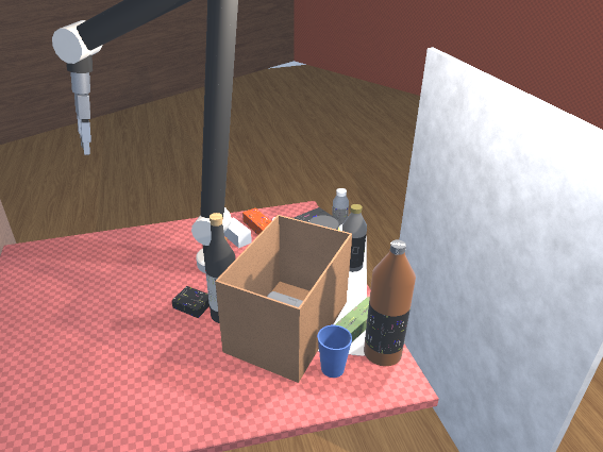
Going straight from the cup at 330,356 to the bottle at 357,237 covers 0.40m.
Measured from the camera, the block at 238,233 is 1.55m away.
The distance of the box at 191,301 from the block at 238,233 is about 0.31m.
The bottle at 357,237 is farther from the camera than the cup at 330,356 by 0.30m.
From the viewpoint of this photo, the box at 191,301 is 1.31m away.
